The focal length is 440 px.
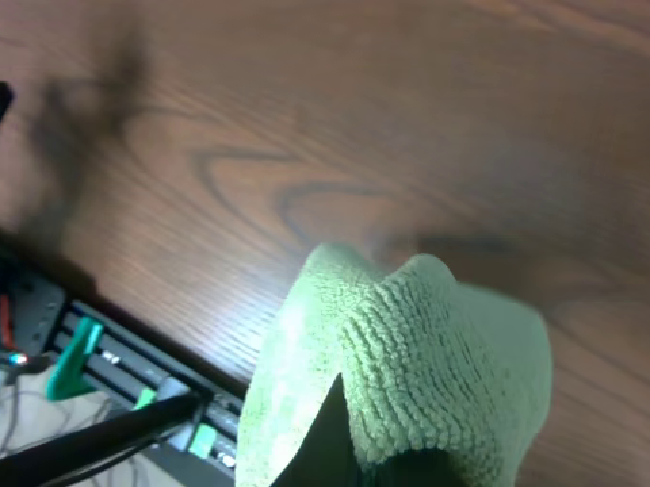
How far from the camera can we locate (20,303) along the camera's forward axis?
0.430 m

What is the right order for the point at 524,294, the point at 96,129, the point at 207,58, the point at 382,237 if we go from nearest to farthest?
the point at 524,294
the point at 382,237
the point at 207,58
the point at 96,129

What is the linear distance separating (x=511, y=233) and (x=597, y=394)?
13.4 cm

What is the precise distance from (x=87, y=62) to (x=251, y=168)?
23.7cm

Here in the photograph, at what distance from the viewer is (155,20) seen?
470 millimetres

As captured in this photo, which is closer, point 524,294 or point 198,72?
point 524,294

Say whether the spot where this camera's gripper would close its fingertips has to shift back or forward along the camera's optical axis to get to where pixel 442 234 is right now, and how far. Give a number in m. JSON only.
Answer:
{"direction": "forward", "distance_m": 0.259}

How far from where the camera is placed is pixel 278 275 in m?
0.394

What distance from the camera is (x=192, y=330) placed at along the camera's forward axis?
0.412 metres

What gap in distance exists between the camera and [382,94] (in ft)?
1.260

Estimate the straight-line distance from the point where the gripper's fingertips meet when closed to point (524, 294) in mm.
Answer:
277

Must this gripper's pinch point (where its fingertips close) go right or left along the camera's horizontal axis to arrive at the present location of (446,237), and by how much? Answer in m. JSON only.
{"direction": "right", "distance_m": 0.092}

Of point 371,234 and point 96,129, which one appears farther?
point 96,129

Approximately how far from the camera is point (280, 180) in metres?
0.404

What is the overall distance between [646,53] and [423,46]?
0.176 m

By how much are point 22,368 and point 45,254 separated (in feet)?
0.384

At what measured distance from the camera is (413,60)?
379 mm

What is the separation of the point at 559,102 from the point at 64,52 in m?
0.511

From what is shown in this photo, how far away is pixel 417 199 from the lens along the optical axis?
0.363 metres

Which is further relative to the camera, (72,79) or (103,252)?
(72,79)

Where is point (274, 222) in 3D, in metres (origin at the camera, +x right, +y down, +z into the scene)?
(-0.045, -0.019, 0.401)

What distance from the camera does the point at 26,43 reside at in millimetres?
520

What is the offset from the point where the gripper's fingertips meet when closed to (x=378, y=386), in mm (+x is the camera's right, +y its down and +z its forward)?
(1, -11, -24)

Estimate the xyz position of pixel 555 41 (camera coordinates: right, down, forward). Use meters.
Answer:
(0.190, -0.166, 0.343)

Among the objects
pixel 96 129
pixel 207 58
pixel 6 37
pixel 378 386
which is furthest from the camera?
pixel 6 37

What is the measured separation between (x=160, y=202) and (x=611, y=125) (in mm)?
403

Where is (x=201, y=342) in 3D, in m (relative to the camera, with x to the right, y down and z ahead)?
(-0.111, 0.090, 0.408)
